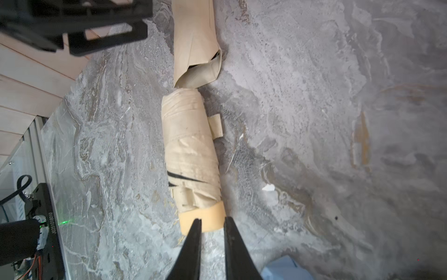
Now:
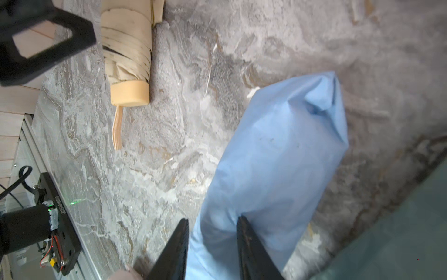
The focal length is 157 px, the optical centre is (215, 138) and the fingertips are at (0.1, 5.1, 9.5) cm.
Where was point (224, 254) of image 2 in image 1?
out of view
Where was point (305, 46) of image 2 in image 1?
[315, 167]
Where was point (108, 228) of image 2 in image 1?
[101, 265]
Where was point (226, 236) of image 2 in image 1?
out of view
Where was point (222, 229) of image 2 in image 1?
out of view
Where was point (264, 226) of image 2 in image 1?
out of view
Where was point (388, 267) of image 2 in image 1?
out of view
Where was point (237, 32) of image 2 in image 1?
[262, 132]
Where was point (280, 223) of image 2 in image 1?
out of view
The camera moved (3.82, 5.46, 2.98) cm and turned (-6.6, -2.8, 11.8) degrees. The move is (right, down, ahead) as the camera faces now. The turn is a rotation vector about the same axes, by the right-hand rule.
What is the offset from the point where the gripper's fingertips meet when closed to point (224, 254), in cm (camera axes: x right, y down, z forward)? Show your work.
Match in image 1: out of view, so can't triangulate
Estimated depth ≈ 9.6 cm
Right of the camera ≈ 0.5 cm
Down from the camera ≈ 6.6 cm
From the fingertips = (right, down, depth) − fingertips = (0.5, 6.6, 9.6) − (0.1, 5.1, 9.5) = (0.4, 1.5, 0.1) cm
Would closing now pinch that exact spot? maybe
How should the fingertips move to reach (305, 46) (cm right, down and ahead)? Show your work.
Match in image 1: (315, 167)
Lens distortion: small, but non-square pixels can throw off triangulation
Estimated depth ≈ 12.2 cm
Right of the camera ≈ 7.0 cm
Down from the camera ≈ -6.7 cm
From the fingertips = (right, down, depth) − fingertips = (7.0, -6.7, 12.2) − (0.1, 5.1, 9.5) = (6.9, -11.8, 2.7) cm
Would closing now pinch that exact spot? no
